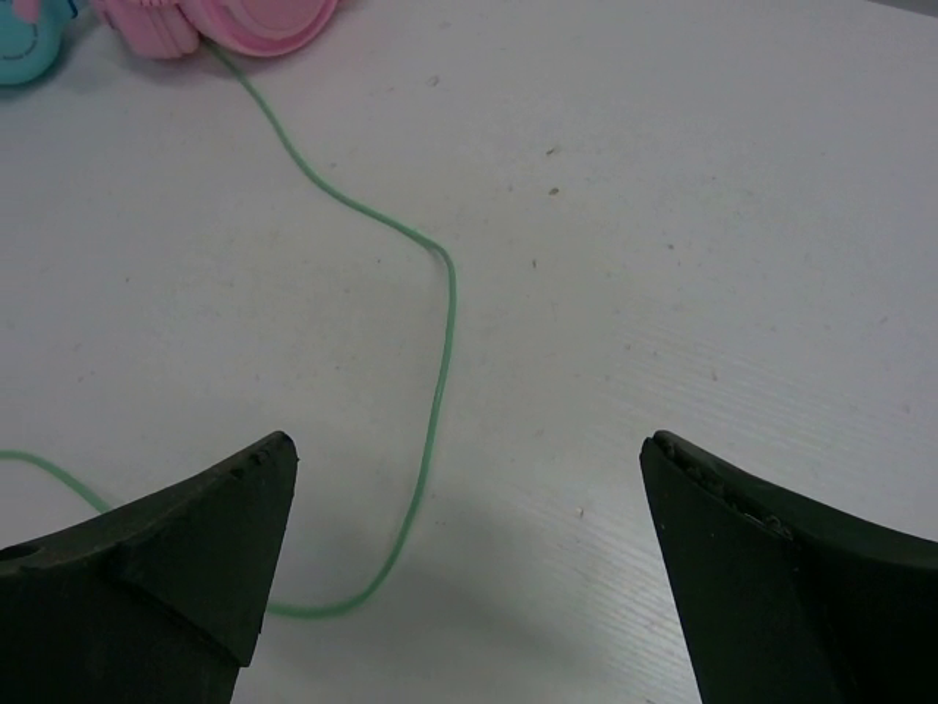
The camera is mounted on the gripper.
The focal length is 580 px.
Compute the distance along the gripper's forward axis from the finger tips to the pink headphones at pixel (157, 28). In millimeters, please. Looks like 268 mm.
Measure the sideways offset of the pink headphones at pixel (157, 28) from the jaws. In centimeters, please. For the pink headphones at pixel (157, 28): 17.4 cm to the left.
